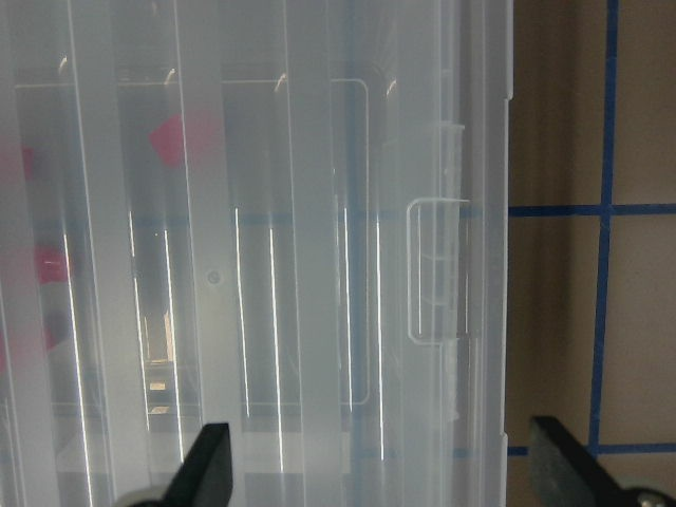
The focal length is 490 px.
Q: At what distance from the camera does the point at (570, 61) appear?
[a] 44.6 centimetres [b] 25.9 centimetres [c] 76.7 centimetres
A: [a]
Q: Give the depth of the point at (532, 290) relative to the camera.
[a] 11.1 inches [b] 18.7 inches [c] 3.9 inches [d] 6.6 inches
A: [b]
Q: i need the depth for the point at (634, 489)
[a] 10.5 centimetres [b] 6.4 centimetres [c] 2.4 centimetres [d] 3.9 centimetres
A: [a]
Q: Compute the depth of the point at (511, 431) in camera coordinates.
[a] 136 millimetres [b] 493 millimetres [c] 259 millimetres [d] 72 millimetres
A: [b]
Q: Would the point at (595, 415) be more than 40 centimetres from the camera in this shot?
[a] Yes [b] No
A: [a]
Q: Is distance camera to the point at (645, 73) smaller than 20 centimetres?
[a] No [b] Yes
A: [a]
